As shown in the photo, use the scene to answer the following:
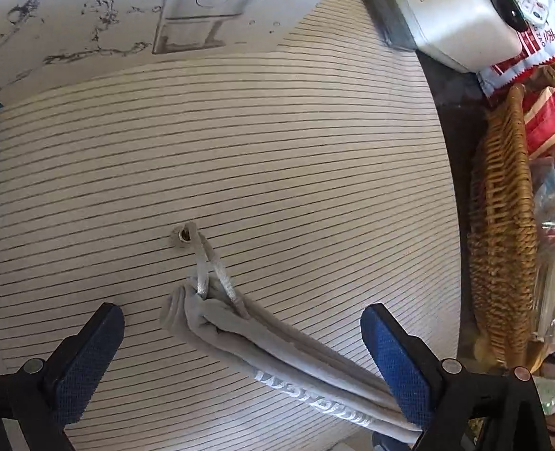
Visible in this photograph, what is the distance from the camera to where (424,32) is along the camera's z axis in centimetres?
18.8

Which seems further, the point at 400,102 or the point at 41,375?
the point at 400,102

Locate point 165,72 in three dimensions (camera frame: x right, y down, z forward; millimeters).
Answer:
(-51, -72, 116)

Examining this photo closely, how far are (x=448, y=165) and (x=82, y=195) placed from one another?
25.8 centimetres

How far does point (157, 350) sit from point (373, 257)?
0.129 metres

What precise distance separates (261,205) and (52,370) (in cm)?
11.0

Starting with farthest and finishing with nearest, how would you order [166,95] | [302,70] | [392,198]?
1. [392,198]
2. [302,70]
3. [166,95]

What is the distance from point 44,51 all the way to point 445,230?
27.1cm

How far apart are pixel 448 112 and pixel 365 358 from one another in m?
0.226

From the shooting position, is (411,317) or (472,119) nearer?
(411,317)

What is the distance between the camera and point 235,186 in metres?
0.131

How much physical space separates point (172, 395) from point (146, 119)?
12.8 centimetres

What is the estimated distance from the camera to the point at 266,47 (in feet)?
0.442

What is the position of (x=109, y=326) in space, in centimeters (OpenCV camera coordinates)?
(-5.8, 3.6, 8.6)

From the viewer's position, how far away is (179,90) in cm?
11.8

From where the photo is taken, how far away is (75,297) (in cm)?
9.8

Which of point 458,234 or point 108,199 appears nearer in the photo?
point 108,199

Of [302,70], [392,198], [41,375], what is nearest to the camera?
[41,375]

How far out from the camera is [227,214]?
12.9 centimetres

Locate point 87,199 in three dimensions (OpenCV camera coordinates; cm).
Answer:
(-7.8, -1.1, 10.1)

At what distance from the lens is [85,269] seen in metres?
0.101

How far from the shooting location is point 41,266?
9.2 cm

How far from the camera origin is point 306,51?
15.0cm
